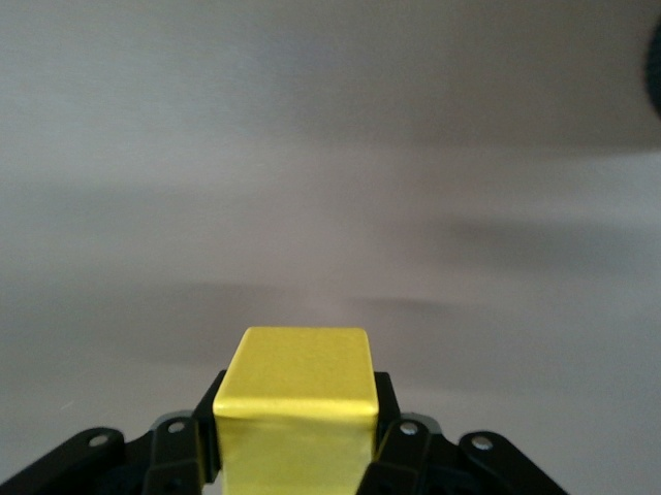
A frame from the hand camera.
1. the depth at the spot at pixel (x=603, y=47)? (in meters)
0.228 m.
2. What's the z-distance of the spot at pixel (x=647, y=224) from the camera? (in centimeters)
24.7 cm.
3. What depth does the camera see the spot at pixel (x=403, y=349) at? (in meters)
0.273 m.
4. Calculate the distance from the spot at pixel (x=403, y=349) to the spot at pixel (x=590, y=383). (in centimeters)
13.1 cm.
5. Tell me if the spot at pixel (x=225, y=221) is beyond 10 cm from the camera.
Yes.
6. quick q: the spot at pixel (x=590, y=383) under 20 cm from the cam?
No.
